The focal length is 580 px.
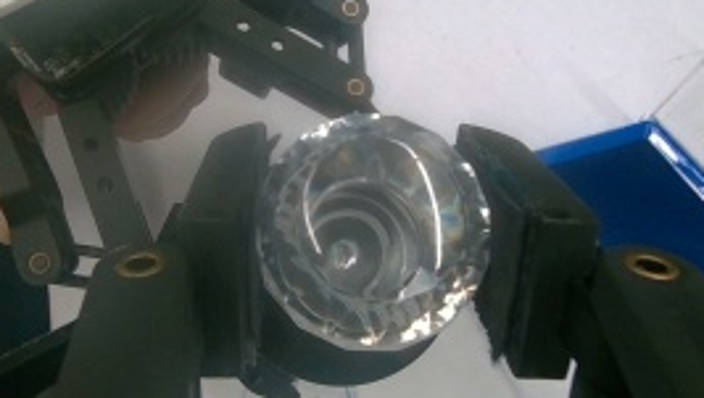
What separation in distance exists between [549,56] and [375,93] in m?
0.104

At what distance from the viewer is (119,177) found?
5.16 inches

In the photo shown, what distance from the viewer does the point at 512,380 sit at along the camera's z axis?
220 millimetres

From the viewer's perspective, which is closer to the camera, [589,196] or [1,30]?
[1,30]

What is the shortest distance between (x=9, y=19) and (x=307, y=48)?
0.070m

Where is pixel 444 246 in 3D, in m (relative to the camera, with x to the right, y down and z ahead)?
(0.013, 0.007, 0.086)

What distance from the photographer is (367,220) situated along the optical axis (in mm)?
87

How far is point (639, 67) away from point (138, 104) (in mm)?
277

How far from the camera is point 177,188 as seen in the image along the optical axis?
26.8cm

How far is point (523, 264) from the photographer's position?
0.267ft

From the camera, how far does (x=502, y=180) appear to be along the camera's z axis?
8.8 centimetres

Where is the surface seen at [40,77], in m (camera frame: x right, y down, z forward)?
(-0.071, -0.028, 0.124)

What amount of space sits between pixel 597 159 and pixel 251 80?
17.1 centimetres

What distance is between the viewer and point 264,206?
0.085m

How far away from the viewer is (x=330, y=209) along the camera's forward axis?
0.087 metres

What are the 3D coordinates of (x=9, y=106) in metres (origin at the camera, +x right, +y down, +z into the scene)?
(-0.081, -0.022, 0.129)

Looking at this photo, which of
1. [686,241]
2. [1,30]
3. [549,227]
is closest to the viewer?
[549,227]

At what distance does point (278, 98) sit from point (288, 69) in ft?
0.525

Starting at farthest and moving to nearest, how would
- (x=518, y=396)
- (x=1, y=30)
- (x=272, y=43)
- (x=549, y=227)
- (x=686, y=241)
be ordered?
(x=686, y=241), (x=518, y=396), (x=272, y=43), (x=1, y=30), (x=549, y=227)

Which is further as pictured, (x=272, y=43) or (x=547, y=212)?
(x=272, y=43)

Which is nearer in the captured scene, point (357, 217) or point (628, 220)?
point (357, 217)

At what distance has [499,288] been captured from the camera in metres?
0.088
